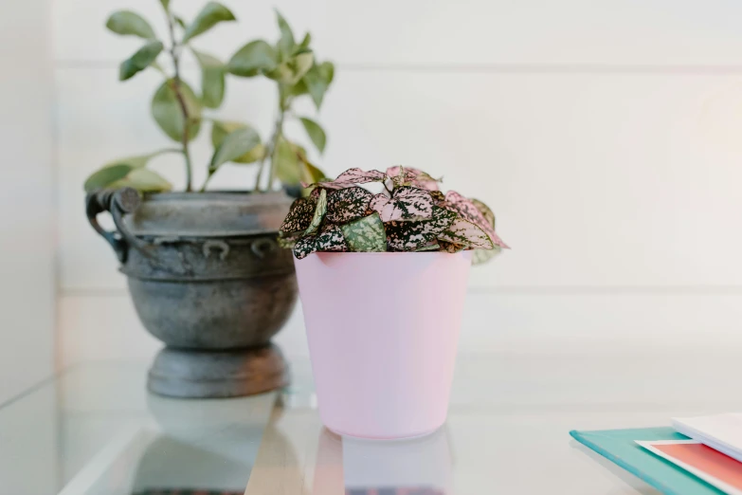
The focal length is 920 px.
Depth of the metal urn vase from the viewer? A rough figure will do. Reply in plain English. Approximately 77 cm.
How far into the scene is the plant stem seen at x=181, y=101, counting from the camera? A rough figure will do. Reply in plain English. It's roughly 81 cm from the lens.
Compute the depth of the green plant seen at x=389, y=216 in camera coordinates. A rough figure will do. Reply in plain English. Its depth is about 65 cm.
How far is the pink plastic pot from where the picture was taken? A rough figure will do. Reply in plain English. It's 66 cm away.
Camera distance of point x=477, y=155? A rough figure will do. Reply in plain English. I'd estimate 96 cm.
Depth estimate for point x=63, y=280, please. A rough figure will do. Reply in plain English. 95 cm or so.
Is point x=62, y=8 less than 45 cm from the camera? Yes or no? No.
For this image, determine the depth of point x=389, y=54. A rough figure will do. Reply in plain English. I'd estimate 95 cm.
